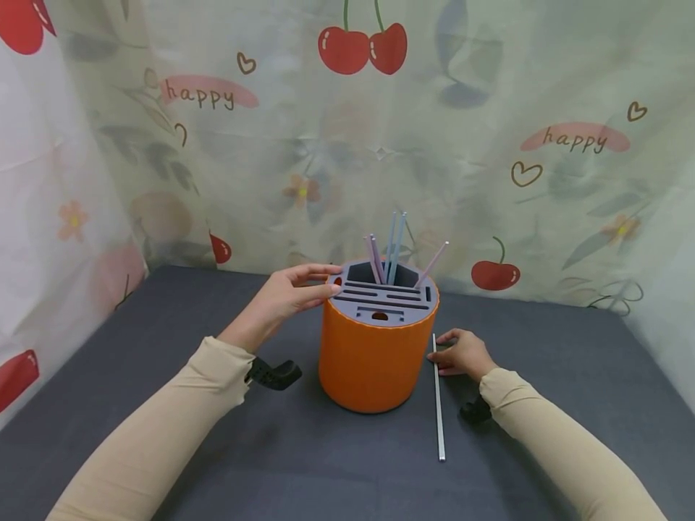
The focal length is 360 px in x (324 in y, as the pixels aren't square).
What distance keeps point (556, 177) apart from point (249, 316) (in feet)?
1.81

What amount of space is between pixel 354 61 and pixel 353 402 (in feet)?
1.82

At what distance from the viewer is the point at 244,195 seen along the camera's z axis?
680 millimetres

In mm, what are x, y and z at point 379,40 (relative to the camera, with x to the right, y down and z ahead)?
(47, -350, 514)

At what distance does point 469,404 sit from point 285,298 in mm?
328

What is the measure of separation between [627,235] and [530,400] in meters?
0.46

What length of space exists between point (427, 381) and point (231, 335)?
34.2cm

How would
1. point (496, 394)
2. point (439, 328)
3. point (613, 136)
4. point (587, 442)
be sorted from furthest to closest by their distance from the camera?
point (439, 328), point (613, 136), point (496, 394), point (587, 442)

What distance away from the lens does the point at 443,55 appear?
52.0 centimetres

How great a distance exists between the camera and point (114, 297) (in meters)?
0.69

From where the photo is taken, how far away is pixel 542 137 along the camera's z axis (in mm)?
560

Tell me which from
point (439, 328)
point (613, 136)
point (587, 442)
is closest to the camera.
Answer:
point (587, 442)

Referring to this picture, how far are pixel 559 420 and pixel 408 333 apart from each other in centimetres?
20.1

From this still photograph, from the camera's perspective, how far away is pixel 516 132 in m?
0.56

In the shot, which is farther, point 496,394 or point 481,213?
point 481,213

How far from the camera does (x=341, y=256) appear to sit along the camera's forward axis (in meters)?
0.76

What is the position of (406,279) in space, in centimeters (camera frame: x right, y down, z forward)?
(8.4, 3.1, 51.2)

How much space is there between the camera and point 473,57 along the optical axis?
51.5 cm

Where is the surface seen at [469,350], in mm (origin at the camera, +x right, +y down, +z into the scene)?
(186, 152, 534)

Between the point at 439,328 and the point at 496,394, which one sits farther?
the point at 439,328

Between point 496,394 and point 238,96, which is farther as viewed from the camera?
point 238,96

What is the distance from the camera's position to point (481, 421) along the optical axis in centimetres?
51.9

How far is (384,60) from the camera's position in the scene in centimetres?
52.5
